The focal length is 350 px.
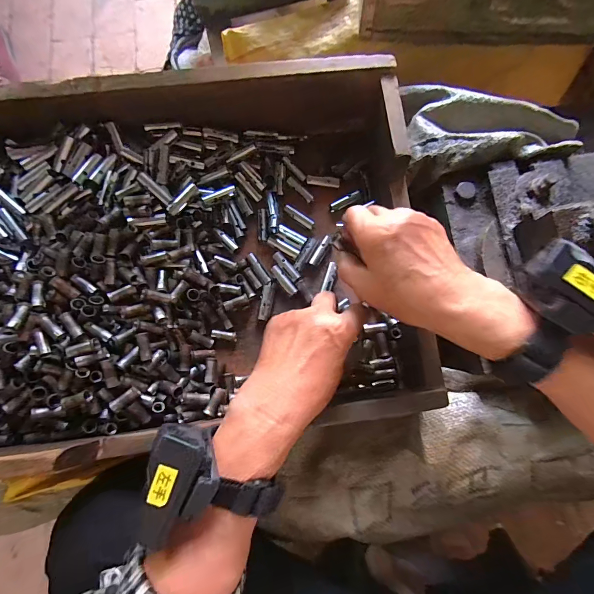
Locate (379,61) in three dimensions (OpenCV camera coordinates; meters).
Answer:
(0.080, -0.228, 0.339)

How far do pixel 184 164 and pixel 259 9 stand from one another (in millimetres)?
318

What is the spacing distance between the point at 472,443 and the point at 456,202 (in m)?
0.24

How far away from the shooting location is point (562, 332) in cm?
22.0

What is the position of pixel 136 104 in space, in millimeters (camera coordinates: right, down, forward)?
(-204, -245, 444)

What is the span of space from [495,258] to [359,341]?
15.6 centimetres

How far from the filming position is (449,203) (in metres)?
0.37

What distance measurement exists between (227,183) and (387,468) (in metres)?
0.34

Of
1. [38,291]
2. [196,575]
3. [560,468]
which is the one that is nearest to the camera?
[196,575]

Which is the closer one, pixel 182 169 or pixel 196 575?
pixel 196 575

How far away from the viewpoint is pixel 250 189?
1.265 feet

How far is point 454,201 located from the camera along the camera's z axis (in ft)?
1.20

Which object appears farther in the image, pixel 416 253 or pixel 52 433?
pixel 52 433

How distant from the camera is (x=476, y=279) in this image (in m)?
0.25

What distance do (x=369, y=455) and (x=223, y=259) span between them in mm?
251

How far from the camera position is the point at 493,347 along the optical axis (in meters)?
0.24

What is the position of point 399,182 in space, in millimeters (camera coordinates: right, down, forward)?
(100, -111, 341)

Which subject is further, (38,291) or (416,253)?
(38,291)

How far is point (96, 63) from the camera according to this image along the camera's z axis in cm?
97.3

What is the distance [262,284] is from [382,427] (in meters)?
0.20

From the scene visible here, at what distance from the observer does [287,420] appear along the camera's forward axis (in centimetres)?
25.6

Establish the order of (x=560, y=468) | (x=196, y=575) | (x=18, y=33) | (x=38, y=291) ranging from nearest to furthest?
(x=196, y=575) < (x=38, y=291) < (x=560, y=468) < (x=18, y=33)

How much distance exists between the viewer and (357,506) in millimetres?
344
